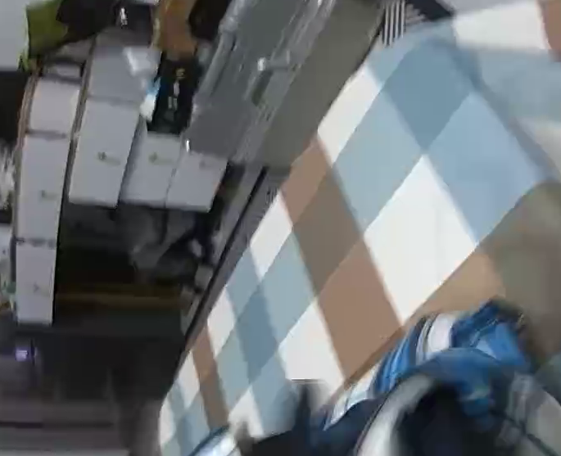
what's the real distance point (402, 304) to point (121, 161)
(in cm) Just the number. 123.3
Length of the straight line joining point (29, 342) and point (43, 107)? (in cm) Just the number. 97.0
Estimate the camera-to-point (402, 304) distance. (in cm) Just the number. 24.4
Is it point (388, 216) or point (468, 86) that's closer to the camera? point (468, 86)
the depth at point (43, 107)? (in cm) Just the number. 122.2
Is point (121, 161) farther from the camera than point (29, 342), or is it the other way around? point (29, 342)
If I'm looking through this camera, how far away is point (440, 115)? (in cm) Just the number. 24.0
